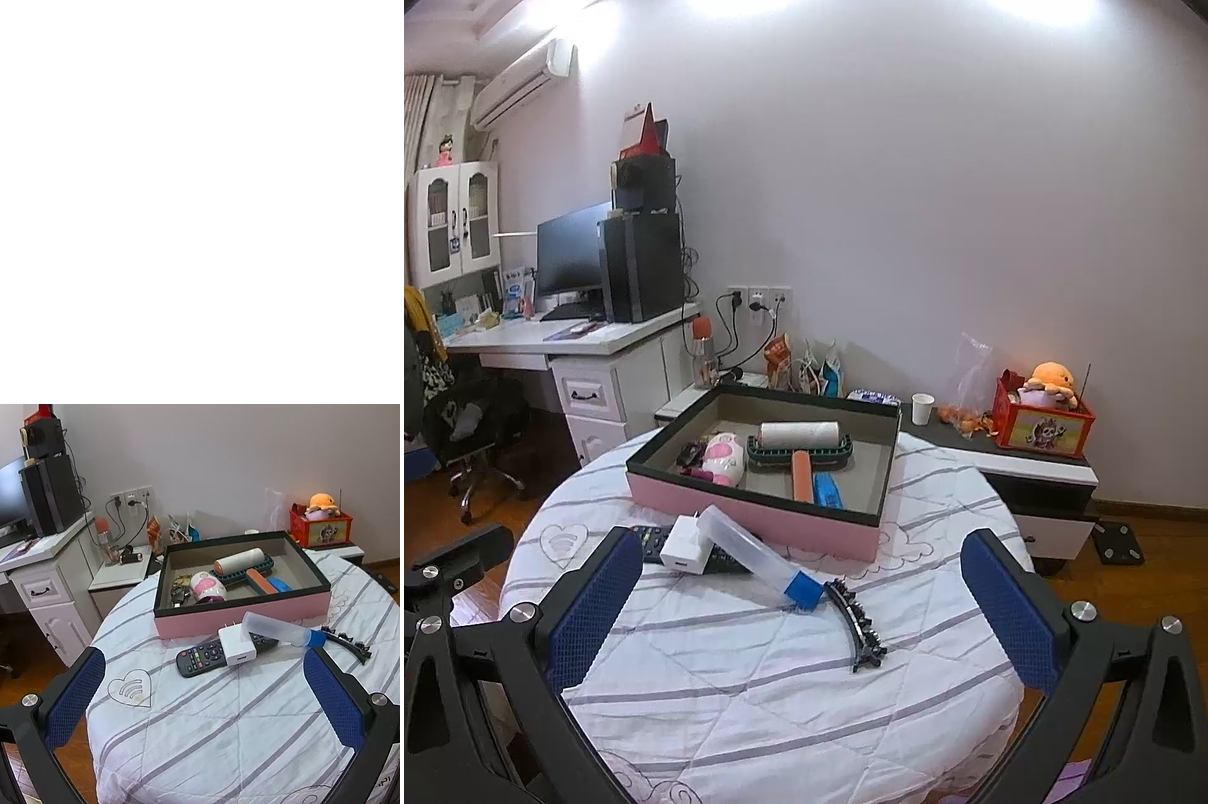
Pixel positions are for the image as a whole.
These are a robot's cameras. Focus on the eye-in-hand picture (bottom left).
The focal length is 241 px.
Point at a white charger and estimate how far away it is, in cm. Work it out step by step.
Location: (238, 645)
Edge pixels: (222, 648), (252, 639)
Apparent span = √((252 - 222)² + (648 - 639)²) = 31 px
Real span ≈ 3.9 cm
Depth = focal length · real span / apparent span = 241 · 3.9 / 31 = 30.3 cm
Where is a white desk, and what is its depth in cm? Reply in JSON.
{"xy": [25, 556], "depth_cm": 80.0}
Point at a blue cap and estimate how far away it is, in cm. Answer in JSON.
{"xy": [317, 639], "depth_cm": 29.8}
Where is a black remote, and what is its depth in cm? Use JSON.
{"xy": [203, 657], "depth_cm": 31.9}
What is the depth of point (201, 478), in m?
1.198
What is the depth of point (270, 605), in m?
0.344
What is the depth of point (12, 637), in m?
1.438
